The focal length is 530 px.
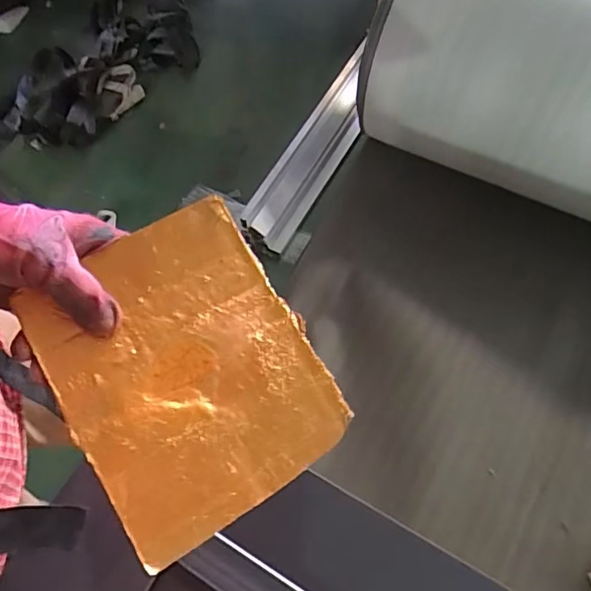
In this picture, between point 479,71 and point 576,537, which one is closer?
point 576,537

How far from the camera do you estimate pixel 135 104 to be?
1.59m

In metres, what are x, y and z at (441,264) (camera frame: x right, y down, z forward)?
(0.410, -0.087, 1.494)

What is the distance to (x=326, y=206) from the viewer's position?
5.092 feet

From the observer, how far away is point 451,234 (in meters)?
1.46

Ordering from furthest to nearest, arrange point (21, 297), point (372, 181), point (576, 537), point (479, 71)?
point (372, 181) → point (479, 71) → point (576, 537) → point (21, 297)

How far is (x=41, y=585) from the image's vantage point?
445mm

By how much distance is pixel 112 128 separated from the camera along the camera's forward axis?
1515mm

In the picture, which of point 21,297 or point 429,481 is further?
point 429,481

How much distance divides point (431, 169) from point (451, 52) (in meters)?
0.30

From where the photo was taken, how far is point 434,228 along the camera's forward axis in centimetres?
147.1

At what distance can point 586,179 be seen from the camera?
1.23 meters

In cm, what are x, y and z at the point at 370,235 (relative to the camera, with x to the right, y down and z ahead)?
(21.9, -17.7, 154.6)

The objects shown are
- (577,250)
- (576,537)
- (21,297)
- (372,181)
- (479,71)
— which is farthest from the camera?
(372,181)

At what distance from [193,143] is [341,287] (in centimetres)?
68.8

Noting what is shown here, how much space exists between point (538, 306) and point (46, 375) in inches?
54.03

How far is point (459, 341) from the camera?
128.6 centimetres

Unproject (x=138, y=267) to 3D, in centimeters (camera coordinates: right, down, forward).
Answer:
(-9.5, -1.7, 31.6)

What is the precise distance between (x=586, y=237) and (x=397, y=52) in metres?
0.66

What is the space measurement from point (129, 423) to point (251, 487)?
7.7 centimetres

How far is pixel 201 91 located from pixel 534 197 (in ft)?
3.31

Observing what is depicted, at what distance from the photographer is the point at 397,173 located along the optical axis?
1.48 meters
